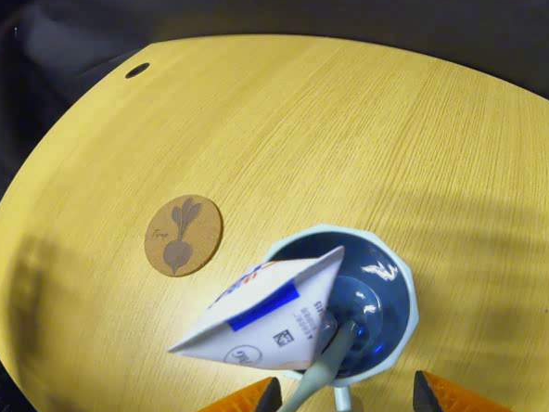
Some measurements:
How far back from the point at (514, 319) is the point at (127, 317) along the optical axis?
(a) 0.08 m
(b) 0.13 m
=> a
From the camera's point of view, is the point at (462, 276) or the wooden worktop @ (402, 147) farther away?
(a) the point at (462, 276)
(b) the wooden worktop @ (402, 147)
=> b
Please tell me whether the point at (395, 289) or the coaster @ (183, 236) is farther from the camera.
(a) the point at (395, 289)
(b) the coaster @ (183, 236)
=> b
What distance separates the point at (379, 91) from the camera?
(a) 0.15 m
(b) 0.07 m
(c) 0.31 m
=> c
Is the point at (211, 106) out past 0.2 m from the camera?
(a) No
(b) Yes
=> b
